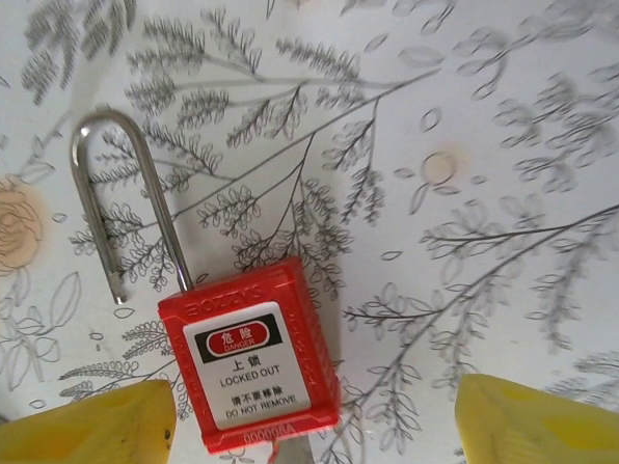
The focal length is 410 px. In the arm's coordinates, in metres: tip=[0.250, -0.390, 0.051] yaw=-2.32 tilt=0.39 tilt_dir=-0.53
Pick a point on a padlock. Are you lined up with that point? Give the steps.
Padlock: pixel (245, 334)
Spot straight below the gripper: (319, 378)
Error right in the picture ≈ -0.019 m
Error up in the picture ≈ 0.011 m
Picture right, in the arm's axes = (cos(yaw), sin(yaw)) = (cos(-2.32), sin(-2.32)) = (-0.681, -0.732)
Picture up, in the arm's axes = (-sin(yaw), cos(yaw)) = (0.732, -0.681)
Move = error right × picture right + error up × picture up = -0.019 × (-0.681, -0.732) + 0.011 × (0.732, -0.681) = (0.021, 0.006) m
Target = tip + move = (0.250, -0.390) + (0.021, 0.006) = (0.271, -0.384) m
Length of the move = √(0.021² + 0.006²) = 0.022 m
Lined up (within 0.02 m)? 0.022 ≥ 0.02, so no
